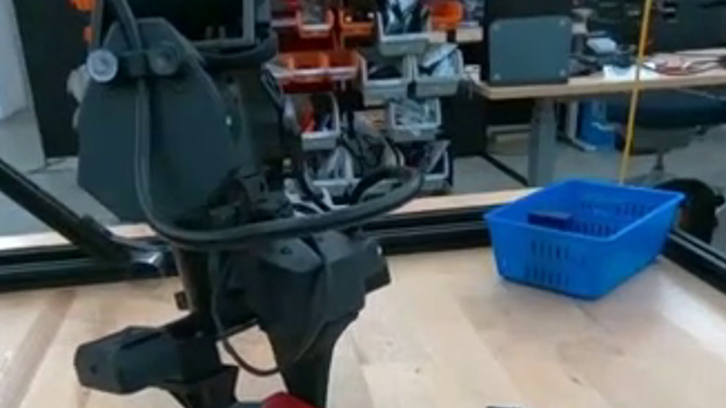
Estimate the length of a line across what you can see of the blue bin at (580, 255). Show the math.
Actual span ≈ 14.6 cm
Edges: (491, 227), (659, 248)
Apparent span = √((659 − 491)² + (248 − 227)²) = 169 px
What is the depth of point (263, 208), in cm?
34.4
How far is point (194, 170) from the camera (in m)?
0.291
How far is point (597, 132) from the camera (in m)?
3.578
